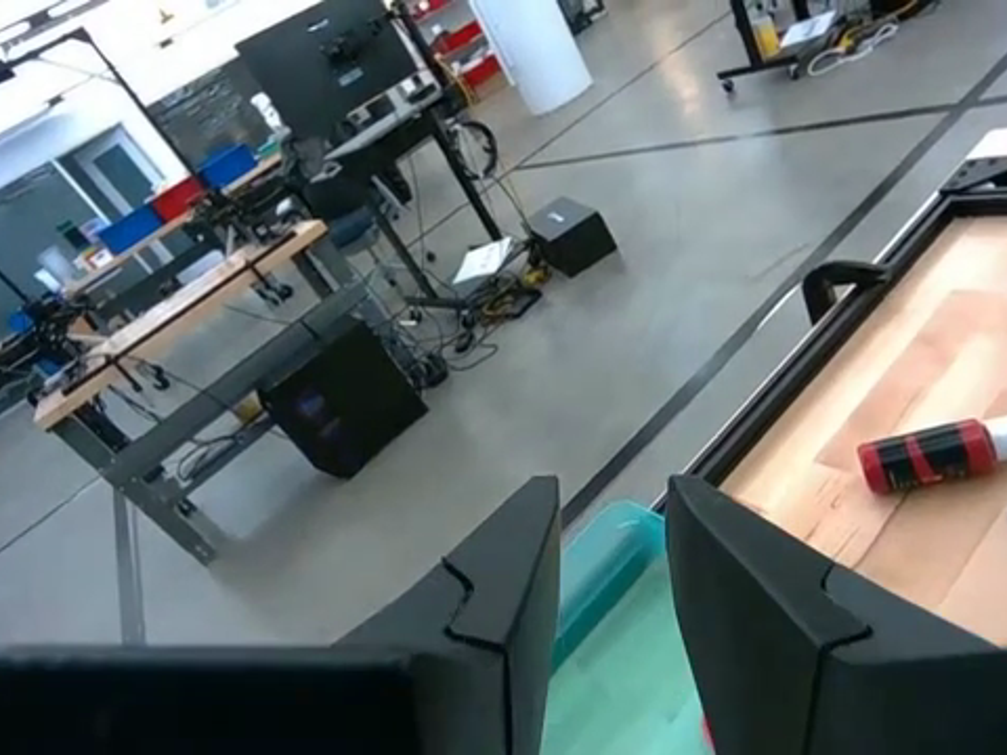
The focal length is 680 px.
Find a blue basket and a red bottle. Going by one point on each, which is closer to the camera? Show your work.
Blue basket: pixel (139, 223), depth ≈ 456.1 cm
Red bottle: pixel (959, 449), depth ≈ 42.4 cm
Compare the depths: 42.4 < 456.1
Closer: red bottle
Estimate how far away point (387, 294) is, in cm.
384.6
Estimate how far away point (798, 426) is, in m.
0.548
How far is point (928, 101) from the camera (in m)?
2.980
